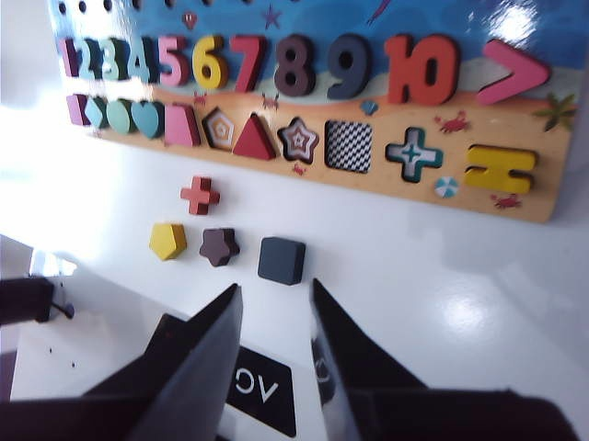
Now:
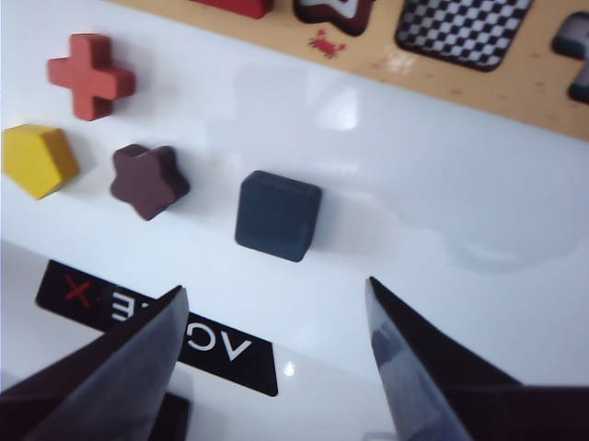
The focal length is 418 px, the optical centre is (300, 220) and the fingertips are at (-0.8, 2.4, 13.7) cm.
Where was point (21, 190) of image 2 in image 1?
[155, 256]
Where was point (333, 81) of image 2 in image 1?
[304, 186]
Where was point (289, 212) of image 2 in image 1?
[284, 253]
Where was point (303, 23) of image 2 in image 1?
[288, 161]
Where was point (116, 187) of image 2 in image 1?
[202, 249]
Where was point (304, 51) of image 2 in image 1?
[290, 174]
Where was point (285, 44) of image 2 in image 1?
[282, 171]
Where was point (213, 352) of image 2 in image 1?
[252, 395]
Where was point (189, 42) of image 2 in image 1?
[244, 176]
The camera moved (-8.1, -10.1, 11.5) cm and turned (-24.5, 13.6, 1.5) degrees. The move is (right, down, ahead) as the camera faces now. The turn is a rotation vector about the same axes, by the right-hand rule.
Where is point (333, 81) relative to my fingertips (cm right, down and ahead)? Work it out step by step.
Same point in image 1: (304, 186)
Lens distortion: small
With the camera's turn undone = (304, 186) rotated by (24.5, -13.6, -1.5) degrees = (191, -17)
Parallax in x = 191 - 333 = -142 px
Pixels from centre = 191 - 300 = -109 px
Depth = (focal length · move right - pixels from centre · move ahead) / parallax = (418 · (-8.1) - (-109) · 11.5) / (-142) = (-3385.8 - (-1253.5)) / (-142) = -2132.3 / (-142) = 15.0 cm
Right of the camera = (x - centre x) · depth / focal length = (333 - 300) · 15.0 / 418 = 1.2 cm
Down from the camera = (y - centre y) · depth / focal length = (81 - 220) · 15.0 / 418 = -5.0 cm
From the fingertips = (right, down, depth) - fingertips = (1.2, -5.0, 15.0) - (-0.8, 2.4, 13.7) = (2.0, -7.4, 1.3) cm
Between the fingers? no
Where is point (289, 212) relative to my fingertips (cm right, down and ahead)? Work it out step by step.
Same point in image 1: (284, 253)
Lens distortion: small
With the camera's turn undone = (284, 253) rotated by (24.5, -13.6, -1.5) degrees = (174, 67)
Parallax in y = 67 - 212 = -145 px
Pixels from centre = 67 - 220 = -153 px
Depth = (focal length · move down - pixels from centre · move ahead) / parallax = (418 · (-10.1) - (-153) · 11.5) / (-145) = (-4221.8 - (-1759.5)) / (-145) = -2462.3 / (-145) = 17.0 cm
Right of the camera = (x - centre x) · depth / focal length = (289 - 300) · 17.0 / 418 = -0.4 cm
Down from the camera = (y - centre y) · depth / focal length = (212 - 220) · 17.0 / 418 = -0.3 cm
From the fingertips = (right, down, depth) - fingertips = (-0.4, -0.3, 17.0) - (-0.8, 2.4, 13.7) = (0.4, -2.7, 3.3) cm
Between the fingers? no
